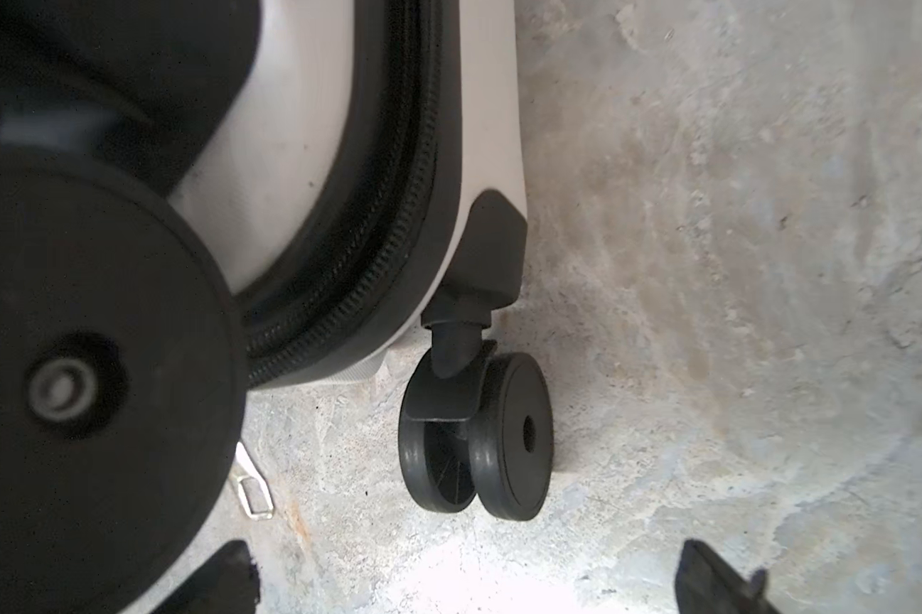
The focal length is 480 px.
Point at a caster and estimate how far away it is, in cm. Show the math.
Position in the image: (476, 427)
Edges: (468, 504), (486, 341)
Size in pixels = √((486 - 468)² + (504 - 341)²) = 164 px
Real size ≈ 6.2 cm
Depth = focal length × real size / size in pixels = 480 × 6.2 / 164 = 18.1 cm
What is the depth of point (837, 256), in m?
0.166
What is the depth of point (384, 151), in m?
0.106
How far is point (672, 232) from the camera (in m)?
0.192
